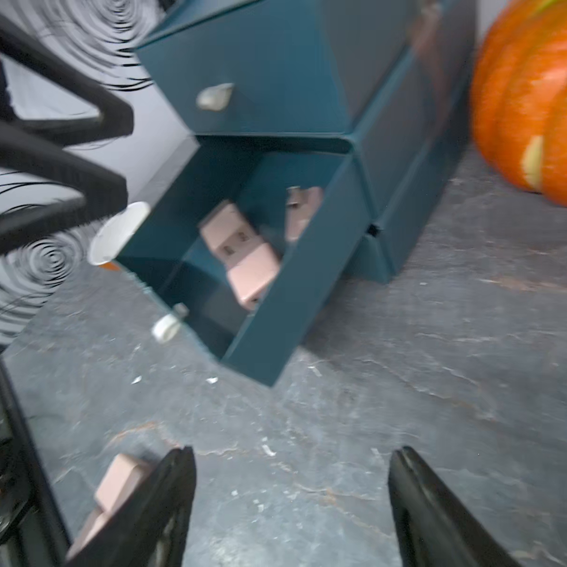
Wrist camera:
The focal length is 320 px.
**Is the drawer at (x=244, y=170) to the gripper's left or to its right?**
left

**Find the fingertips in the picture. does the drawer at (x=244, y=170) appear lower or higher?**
higher

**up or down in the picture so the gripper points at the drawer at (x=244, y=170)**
up

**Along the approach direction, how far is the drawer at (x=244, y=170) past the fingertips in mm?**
309

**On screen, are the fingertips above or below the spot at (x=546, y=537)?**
above

